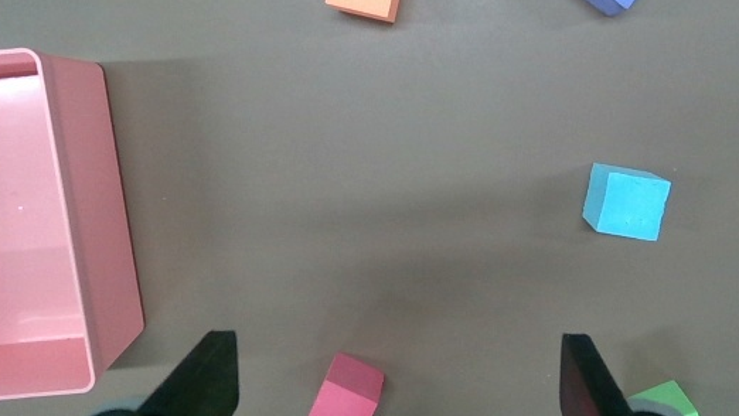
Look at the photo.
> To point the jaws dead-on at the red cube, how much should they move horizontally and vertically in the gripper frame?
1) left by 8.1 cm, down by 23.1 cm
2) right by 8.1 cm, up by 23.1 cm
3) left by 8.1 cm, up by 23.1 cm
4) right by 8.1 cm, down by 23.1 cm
1
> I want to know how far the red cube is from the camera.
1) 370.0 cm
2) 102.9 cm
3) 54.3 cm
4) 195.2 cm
3
